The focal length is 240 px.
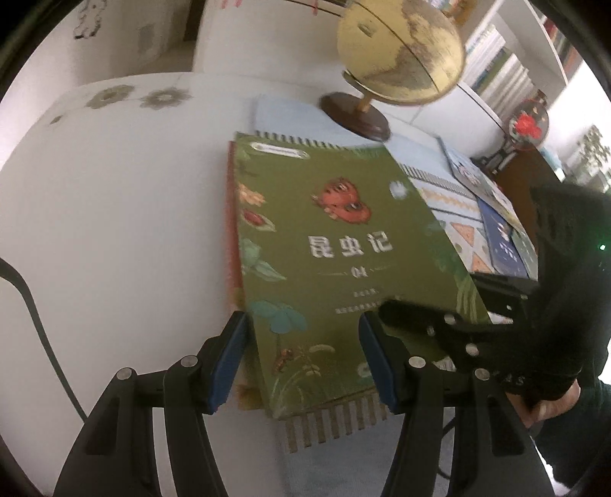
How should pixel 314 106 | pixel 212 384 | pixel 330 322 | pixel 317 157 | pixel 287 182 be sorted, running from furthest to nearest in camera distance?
pixel 314 106 → pixel 317 157 → pixel 287 182 → pixel 330 322 → pixel 212 384

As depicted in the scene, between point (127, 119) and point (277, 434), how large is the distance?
358mm

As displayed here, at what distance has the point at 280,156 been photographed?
194 millimetres

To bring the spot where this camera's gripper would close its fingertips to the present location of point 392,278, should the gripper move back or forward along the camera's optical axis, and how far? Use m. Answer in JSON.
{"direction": "forward", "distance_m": 0.031}

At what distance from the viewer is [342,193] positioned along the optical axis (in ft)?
0.636

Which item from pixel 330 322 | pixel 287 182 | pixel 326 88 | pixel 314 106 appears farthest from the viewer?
pixel 326 88

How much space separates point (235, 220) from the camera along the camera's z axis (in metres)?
0.151

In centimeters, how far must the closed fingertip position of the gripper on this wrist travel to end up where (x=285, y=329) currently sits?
1.3

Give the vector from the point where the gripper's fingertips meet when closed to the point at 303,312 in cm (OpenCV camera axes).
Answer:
(0.1, -0.2, 0.2)

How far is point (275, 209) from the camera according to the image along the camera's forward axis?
0.163 meters

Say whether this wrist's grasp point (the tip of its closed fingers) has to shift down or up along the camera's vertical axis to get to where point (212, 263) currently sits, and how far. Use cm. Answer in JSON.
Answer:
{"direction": "up", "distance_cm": 2.9}

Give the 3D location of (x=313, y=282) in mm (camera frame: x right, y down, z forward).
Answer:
(7, 17, 145)

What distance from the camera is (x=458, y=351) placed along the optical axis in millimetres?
93

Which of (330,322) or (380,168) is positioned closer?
(330,322)

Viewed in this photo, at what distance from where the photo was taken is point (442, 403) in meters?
0.050

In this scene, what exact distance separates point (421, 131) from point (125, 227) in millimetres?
625

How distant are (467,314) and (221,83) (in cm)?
43.6

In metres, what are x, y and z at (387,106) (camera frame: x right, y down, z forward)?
(0.193, -0.335, 0.430)

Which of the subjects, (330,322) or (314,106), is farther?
(314,106)

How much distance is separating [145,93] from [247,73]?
0.616 ft

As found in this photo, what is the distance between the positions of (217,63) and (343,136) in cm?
26.9

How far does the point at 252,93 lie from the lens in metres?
0.295

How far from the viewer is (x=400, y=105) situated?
0.315 metres

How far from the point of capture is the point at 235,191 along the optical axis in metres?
0.158

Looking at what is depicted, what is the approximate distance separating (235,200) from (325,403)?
14.1 cm

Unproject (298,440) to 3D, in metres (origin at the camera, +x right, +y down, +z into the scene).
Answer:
(-0.003, 0.119, 0.116)

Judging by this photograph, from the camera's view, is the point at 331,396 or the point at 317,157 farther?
the point at 317,157
